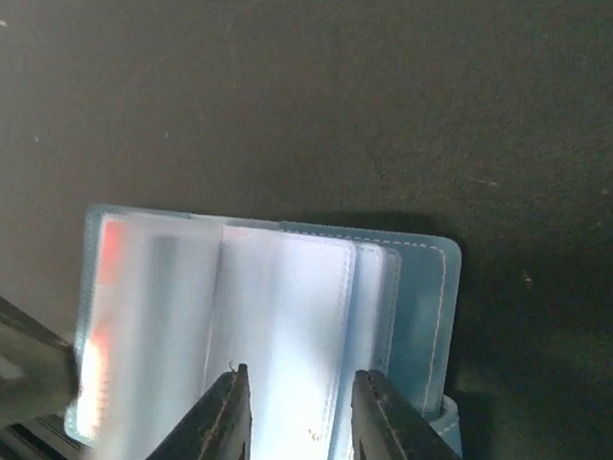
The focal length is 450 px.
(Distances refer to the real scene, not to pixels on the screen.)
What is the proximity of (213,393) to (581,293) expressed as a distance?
8.6 centimetres

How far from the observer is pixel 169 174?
18.6 centimetres

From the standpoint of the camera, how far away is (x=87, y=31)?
0.763 ft

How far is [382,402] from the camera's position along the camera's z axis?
7.6 centimetres

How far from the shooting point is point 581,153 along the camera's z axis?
10.9cm

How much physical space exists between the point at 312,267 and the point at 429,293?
0.111 ft

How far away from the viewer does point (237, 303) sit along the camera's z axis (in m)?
0.124

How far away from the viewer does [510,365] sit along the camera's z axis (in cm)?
11.2

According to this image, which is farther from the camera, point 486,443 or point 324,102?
point 324,102

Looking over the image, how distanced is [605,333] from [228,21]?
6.42 inches

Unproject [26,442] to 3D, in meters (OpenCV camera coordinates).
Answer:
(-0.150, 0.114, 0.229)

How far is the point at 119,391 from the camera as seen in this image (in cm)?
13.3

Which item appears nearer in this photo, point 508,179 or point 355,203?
point 508,179

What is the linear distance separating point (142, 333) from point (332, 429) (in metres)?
0.064

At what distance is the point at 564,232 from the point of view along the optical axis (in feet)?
0.357

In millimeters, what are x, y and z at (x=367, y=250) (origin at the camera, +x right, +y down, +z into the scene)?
(14, 5, 106)

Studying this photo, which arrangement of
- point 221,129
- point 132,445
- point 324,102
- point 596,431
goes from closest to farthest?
point 596,431, point 132,445, point 324,102, point 221,129

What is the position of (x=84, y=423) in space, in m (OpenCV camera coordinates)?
(-0.072, 0.063, 0.140)

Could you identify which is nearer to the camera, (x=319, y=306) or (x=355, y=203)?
(x=319, y=306)

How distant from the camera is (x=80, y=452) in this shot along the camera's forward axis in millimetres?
205

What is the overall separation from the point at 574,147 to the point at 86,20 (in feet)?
0.784

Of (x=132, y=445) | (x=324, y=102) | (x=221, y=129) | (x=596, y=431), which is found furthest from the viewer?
(x=221, y=129)
